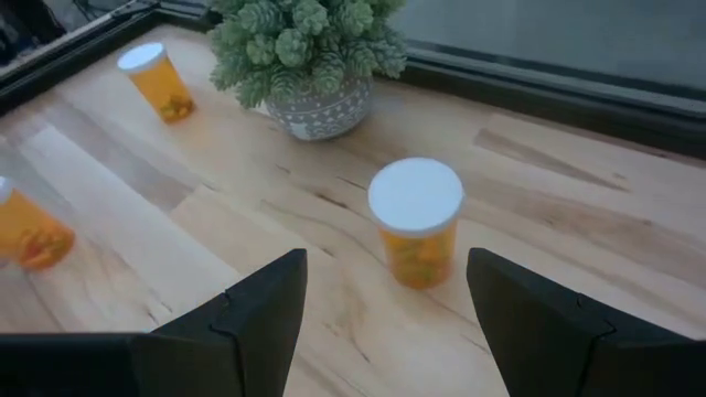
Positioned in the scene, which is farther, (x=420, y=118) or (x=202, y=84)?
(x=202, y=84)

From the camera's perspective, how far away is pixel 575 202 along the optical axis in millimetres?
224

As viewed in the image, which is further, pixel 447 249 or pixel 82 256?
pixel 82 256

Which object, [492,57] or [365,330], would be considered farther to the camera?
[492,57]

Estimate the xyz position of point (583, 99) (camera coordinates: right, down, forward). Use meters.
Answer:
(0.165, -0.074, 0.258)

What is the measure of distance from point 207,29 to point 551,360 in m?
0.56

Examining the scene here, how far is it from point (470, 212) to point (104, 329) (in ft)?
0.82

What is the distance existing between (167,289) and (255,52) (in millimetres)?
167

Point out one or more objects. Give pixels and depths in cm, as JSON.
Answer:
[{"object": "plant", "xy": [311, 55], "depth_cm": 22.6}]

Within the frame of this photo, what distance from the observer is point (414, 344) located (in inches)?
7.47

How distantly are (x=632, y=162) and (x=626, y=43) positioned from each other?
4.95 inches

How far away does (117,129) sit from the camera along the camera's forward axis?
388mm

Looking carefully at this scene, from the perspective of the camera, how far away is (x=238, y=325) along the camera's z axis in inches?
2.41

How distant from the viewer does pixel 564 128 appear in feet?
0.87

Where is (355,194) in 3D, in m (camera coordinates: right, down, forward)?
(0.000, -0.006, 0.263)

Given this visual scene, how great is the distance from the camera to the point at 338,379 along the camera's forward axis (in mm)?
186

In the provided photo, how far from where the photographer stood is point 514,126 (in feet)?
0.91

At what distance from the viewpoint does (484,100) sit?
0.30 m
